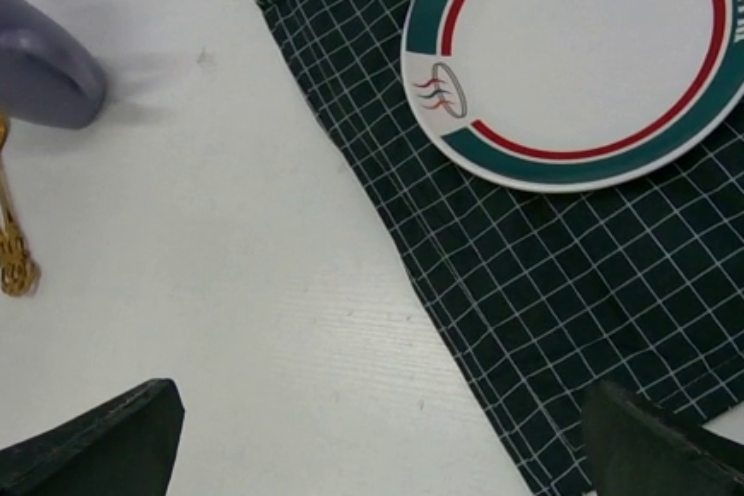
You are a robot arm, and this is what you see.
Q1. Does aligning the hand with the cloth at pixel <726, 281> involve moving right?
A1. Yes

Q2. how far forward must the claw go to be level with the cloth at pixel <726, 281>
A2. 5.6 in

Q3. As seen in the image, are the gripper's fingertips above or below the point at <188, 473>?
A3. Above

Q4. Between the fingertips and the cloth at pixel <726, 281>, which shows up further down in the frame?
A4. The fingertips

